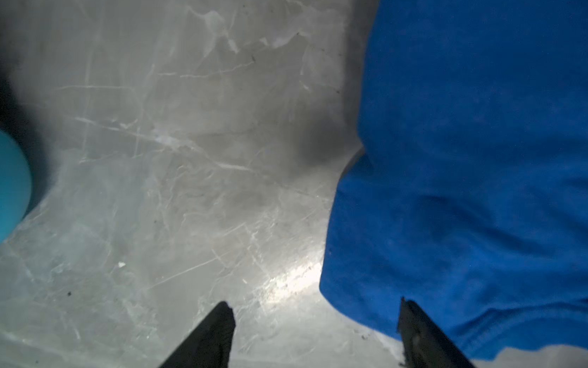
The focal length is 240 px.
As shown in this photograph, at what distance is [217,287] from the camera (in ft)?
0.579

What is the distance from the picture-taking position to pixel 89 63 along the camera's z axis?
6.31 inches

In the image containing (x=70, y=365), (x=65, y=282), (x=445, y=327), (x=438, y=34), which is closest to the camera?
(x=438, y=34)

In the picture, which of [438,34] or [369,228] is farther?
[369,228]

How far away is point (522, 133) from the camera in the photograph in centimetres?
10.0

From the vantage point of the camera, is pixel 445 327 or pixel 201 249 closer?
pixel 445 327

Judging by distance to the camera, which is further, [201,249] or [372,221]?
[201,249]

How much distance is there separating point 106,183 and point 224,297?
0.113m

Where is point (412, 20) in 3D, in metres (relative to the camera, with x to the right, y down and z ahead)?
(0.054, -0.070, 0.102)

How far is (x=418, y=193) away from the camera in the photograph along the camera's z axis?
0.391 ft

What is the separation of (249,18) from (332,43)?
47 millimetres

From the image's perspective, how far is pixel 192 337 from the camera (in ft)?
0.246

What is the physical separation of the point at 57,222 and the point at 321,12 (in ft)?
0.786

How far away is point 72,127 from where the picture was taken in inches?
6.90

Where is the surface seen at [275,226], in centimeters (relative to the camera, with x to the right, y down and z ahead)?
(-1.1, 2.5, 15.4)

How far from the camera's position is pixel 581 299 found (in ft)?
0.354

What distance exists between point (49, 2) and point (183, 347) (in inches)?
8.30

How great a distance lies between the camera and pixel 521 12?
0.093 metres

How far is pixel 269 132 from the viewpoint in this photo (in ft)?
0.462

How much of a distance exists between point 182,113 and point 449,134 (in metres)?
0.151

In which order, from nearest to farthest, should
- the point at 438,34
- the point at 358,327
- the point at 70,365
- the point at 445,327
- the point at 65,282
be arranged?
the point at 438,34
the point at 445,327
the point at 358,327
the point at 65,282
the point at 70,365

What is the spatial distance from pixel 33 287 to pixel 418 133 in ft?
1.057

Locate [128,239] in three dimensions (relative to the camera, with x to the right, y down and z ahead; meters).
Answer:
(-0.121, 0.038, 0.186)
